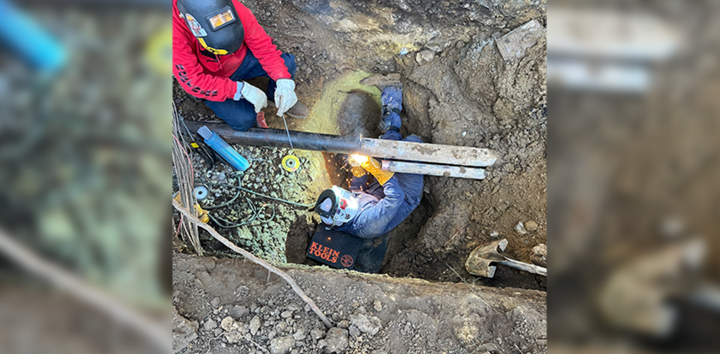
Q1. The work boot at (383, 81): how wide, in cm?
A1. 12 centimetres.

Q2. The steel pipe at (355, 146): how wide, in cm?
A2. 10 centimetres.

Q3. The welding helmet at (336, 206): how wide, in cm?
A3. 28 centimetres.

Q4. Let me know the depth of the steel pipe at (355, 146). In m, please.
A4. 2.84 metres.

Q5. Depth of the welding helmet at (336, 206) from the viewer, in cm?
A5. 287 centimetres.

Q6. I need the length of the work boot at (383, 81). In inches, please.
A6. 13 inches.

